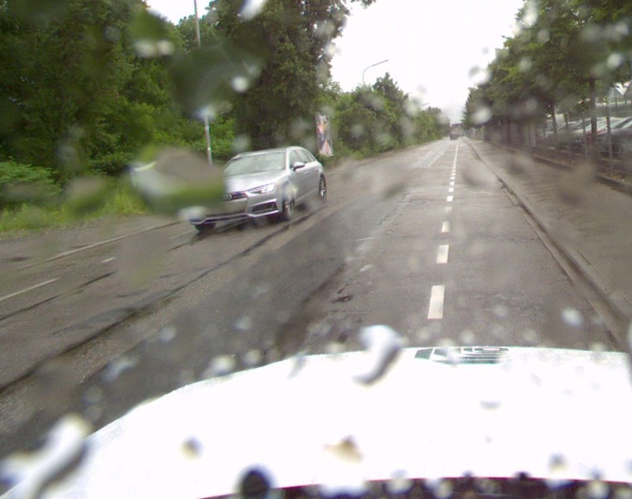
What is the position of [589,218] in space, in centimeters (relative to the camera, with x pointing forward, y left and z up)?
(801, -408, 36)

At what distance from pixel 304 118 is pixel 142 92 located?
23594 mm

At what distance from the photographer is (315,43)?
3507 centimetres

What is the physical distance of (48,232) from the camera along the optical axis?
55.6 feet

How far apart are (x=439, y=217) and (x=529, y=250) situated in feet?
9.86

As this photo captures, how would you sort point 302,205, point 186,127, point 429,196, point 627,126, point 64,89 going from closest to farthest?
point 627,126
point 302,205
point 429,196
point 64,89
point 186,127

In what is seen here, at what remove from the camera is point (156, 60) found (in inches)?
2321

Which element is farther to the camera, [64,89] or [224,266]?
[64,89]

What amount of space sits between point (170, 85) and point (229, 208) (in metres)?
54.3

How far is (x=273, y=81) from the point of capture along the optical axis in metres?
36.5

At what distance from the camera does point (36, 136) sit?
4767 centimetres

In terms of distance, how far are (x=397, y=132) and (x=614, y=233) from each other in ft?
209

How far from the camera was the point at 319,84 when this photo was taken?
3559cm

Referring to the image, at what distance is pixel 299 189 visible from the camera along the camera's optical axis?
1235cm

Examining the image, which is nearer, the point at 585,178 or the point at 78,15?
the point at 585,178

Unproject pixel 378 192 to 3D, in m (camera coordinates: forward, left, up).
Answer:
(15.49, -1.75, 1.47)

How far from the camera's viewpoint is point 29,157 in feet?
157

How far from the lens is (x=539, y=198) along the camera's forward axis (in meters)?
11.1

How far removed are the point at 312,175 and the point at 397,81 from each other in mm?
59550

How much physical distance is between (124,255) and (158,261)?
1.74 m

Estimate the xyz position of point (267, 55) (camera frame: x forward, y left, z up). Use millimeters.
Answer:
(35721, 2899, 11814)

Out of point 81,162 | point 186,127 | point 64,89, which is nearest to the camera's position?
point 64,89

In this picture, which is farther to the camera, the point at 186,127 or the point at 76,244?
the point at 186,127
